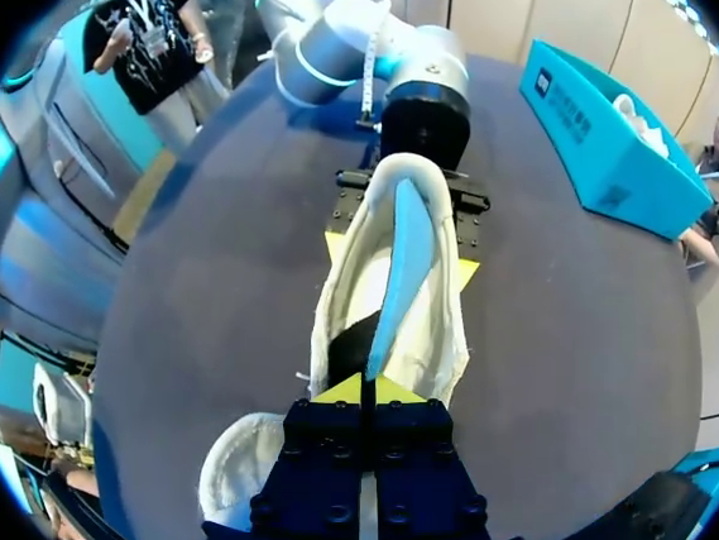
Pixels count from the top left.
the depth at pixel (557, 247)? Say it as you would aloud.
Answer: twenty-four centimetres
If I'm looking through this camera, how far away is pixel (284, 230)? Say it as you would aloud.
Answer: twenty-seven centimetres
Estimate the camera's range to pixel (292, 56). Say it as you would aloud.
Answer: twenty-five centimetres
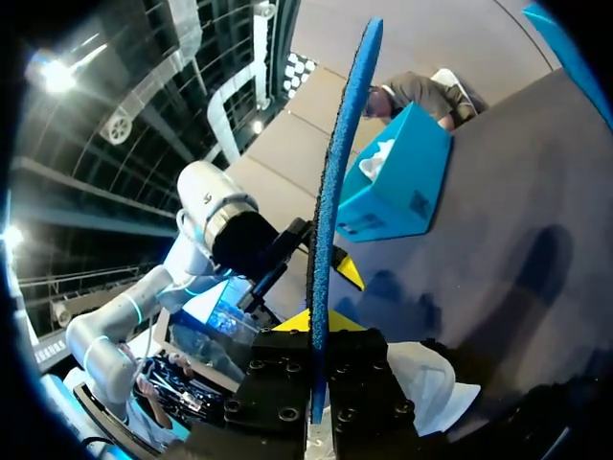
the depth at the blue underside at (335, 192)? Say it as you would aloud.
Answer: seven centimetres
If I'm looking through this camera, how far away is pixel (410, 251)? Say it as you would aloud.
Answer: thirty-seven centimetres
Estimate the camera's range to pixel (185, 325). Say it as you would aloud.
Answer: one hundred eighty-two centimetres
